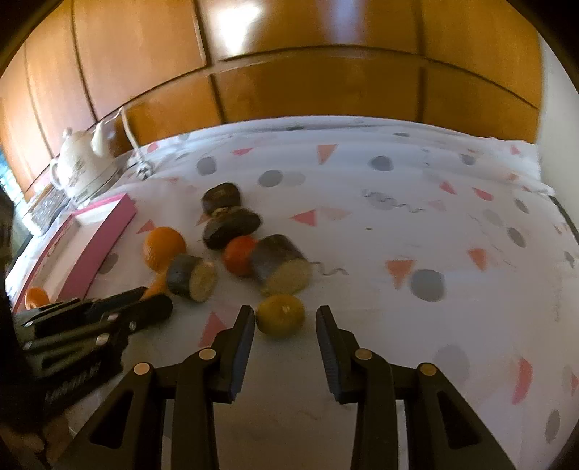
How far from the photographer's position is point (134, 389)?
0.169 feet

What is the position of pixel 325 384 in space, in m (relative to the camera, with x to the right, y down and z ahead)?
(0.023, 0.073, 0.106)

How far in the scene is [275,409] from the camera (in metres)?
0.098

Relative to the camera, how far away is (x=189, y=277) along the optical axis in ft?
0.441

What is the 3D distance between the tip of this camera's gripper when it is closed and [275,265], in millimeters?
29

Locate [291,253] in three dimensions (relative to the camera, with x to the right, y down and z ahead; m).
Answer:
(0.004, 0.001, 0.135)

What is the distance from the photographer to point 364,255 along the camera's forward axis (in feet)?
0.539

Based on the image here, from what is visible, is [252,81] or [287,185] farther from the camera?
[252,81]

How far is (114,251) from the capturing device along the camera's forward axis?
7.96 inches

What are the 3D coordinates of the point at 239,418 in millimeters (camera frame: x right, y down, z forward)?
(-25, 91, 95)

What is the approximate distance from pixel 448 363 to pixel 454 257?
9.1cm

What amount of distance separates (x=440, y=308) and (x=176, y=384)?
0.159m

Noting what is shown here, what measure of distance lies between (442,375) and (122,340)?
144mm

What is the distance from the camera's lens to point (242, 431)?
89 millimetres

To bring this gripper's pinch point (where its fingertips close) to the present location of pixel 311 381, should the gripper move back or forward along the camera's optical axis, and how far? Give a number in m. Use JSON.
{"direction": "back", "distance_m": 0.021}

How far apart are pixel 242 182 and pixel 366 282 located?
190mm

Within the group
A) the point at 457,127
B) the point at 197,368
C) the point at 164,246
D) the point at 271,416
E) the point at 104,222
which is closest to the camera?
the point at 197,368

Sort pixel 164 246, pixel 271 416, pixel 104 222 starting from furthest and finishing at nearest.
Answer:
pixel 104 222 → pixel 164 246 → pixel 271 416

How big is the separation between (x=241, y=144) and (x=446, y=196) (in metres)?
0.310

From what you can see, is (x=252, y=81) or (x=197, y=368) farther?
(x=252, y=81)

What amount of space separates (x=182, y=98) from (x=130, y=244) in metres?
0.340

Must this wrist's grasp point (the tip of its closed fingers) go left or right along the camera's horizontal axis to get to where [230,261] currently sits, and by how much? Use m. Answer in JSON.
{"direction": "left", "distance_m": 0.040}

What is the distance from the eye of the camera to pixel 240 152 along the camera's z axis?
0.270 metres

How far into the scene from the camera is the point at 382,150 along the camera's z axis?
238 millimetres

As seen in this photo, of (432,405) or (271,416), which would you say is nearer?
(432,405)

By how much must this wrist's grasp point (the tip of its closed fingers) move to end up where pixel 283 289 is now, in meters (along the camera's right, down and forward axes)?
(-0.002, -0.012, 0.011)

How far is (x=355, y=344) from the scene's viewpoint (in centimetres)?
8.7
